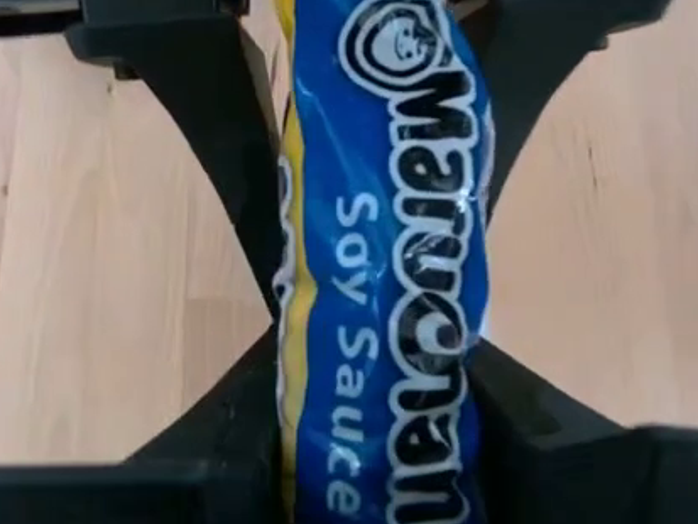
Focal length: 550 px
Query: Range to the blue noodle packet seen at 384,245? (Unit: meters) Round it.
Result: 0.07
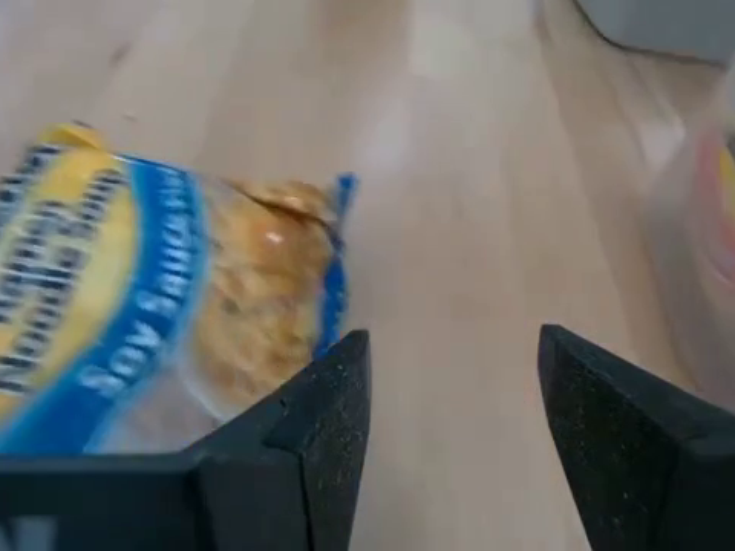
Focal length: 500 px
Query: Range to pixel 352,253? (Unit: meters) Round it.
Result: 0.20
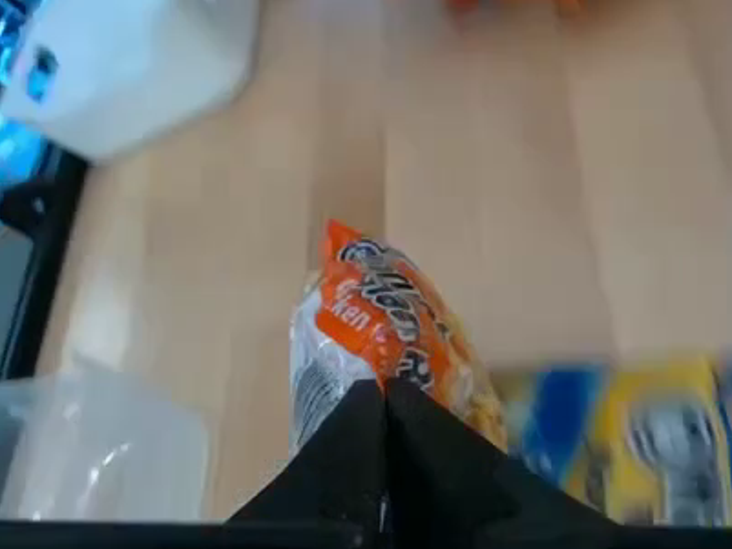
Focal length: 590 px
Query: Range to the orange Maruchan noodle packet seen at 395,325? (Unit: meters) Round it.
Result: 0.13
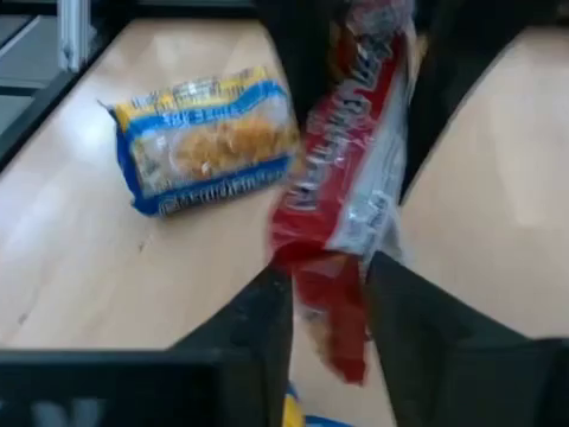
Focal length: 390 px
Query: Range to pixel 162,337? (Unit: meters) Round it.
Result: 0.21
